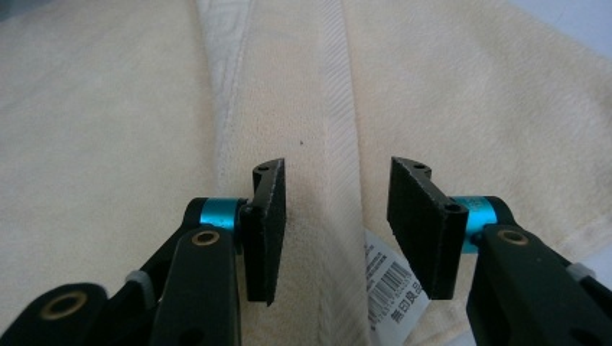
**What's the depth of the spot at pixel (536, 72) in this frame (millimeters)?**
157

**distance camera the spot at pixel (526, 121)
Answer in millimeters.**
144

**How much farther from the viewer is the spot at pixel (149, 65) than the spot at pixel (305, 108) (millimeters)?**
41

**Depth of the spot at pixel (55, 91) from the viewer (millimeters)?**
207

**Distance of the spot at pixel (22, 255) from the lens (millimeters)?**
146

